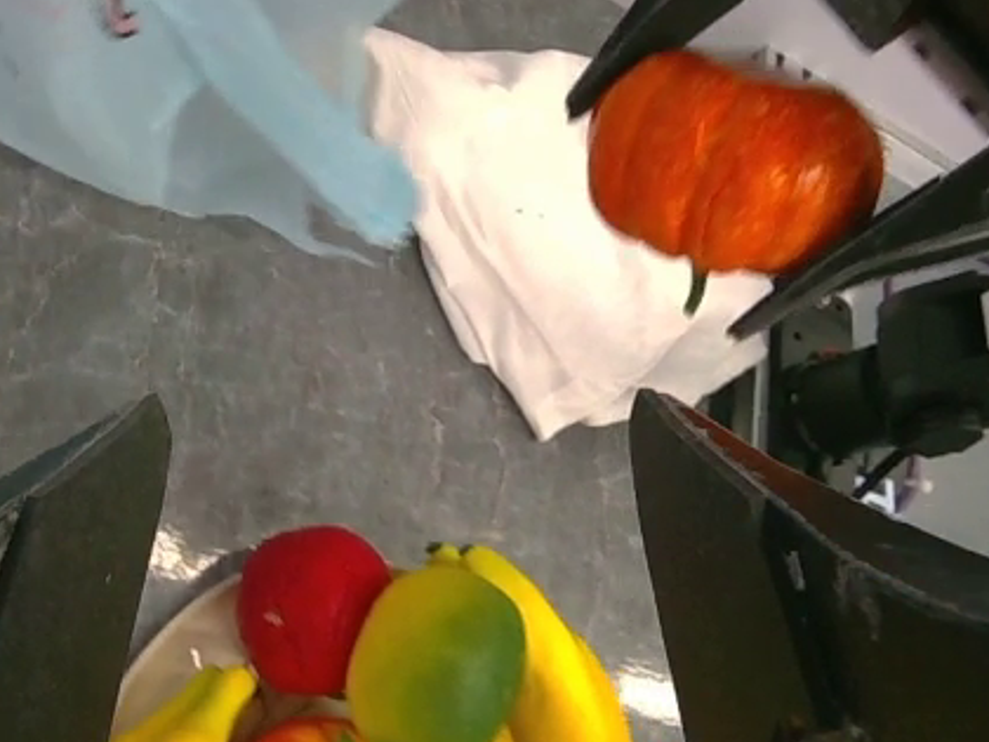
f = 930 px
<question>The green-orange fruit at column 436, row 660 is on the left or the right of the end effector?</question>
<answer>right</answer>
<question>Given the gripper's current pointing direction, how far ahead of the fingertips is the green-orange fruit at column 436, row 660, in centimetres? Say it as you would aloud.</question>
<answer>three centimetres</answer>
